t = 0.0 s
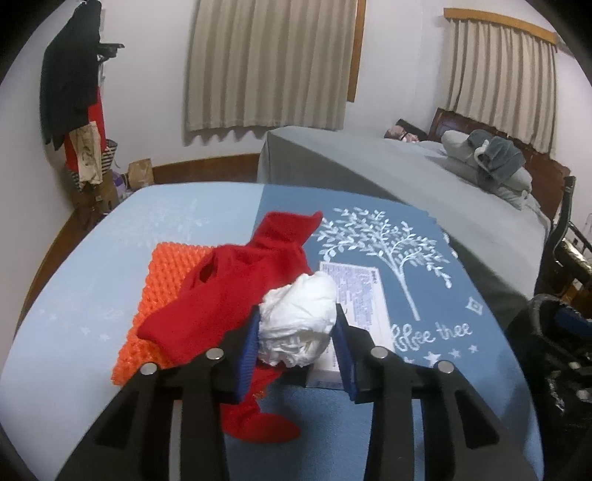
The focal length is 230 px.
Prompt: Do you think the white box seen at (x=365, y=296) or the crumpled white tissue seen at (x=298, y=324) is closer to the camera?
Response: The crumpled white tissue.

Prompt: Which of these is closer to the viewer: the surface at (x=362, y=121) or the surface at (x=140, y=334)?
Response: The surface at (x=140, y=334).

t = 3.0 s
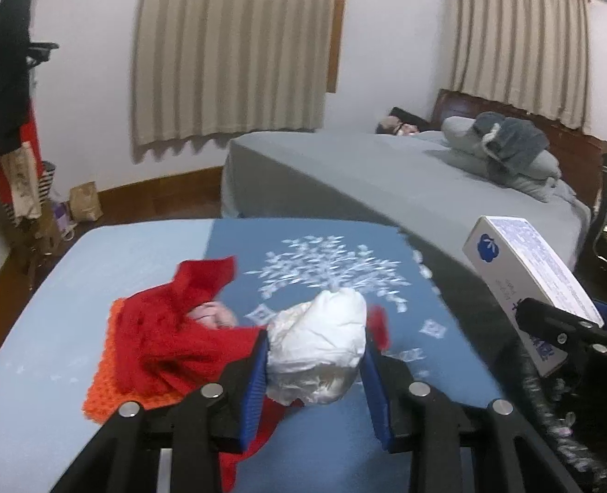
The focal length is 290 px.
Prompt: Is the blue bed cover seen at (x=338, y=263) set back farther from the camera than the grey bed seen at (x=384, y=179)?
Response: No.

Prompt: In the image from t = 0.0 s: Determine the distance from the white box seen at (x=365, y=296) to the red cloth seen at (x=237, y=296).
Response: 4.0in.

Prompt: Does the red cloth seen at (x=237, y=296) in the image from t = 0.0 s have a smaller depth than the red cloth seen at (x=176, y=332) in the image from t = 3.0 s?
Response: Yes.

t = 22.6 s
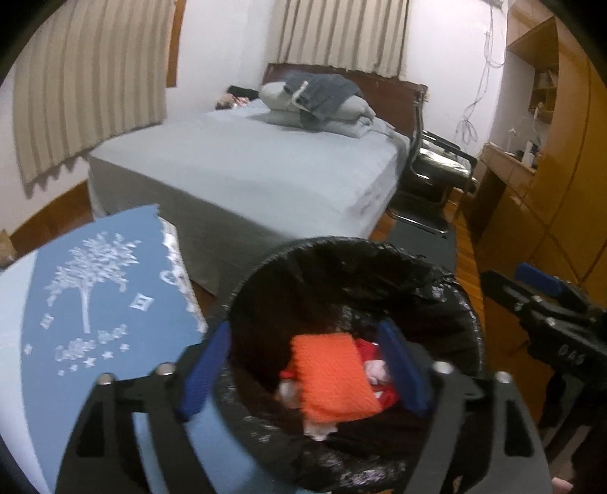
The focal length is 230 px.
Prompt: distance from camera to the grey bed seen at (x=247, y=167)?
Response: 27.6in.

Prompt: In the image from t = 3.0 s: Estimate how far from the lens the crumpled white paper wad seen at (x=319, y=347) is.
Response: 3.8in.

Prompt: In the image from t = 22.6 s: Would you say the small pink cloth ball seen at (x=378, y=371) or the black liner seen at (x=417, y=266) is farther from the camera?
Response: The black liner.

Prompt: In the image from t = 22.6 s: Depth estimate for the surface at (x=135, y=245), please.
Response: 12.6in.

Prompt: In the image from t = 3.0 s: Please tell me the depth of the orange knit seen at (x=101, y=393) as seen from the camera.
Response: 6.4in.

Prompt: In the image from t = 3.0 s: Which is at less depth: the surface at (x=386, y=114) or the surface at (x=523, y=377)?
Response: The surface at (x=523, y=377).

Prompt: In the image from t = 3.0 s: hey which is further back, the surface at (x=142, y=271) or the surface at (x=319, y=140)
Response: The surface at (x=319, y=140).

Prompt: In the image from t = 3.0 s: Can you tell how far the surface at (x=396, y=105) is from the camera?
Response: 110.5in.

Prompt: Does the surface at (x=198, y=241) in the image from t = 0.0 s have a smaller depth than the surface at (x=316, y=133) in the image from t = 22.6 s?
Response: Yes.

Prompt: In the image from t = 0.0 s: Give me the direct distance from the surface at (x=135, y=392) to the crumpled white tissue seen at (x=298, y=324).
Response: 2.9in.

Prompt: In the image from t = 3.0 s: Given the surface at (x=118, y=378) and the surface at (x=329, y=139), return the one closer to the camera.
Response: The surface at (x=118, y=378).

